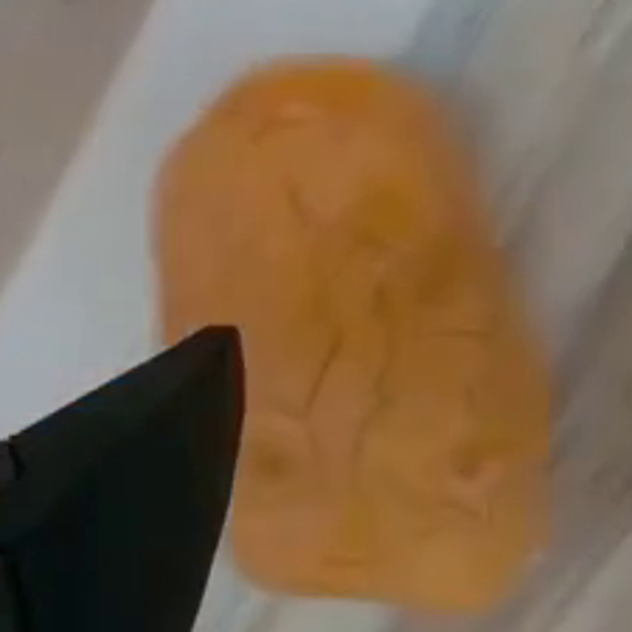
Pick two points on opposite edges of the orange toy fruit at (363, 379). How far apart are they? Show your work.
Physical span ≈ 8.6 cm
Endpoints: (261, 65), (439, 613)
Span in pixels = √((439 - 261)² + (613 - 65)²) = 576 px
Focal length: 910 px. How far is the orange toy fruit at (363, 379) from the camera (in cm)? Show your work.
Depth = focal length × physical span / span in pixels = 910 × 8.6 / 576 = 13.6 cm
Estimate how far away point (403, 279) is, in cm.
12.4
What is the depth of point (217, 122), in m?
0.132
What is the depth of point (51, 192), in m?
0.177
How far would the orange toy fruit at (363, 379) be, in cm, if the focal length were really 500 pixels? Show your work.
Depth = focal length × physical span / span in pixels = 500 × 8.6 / 576 = 7.5 cm
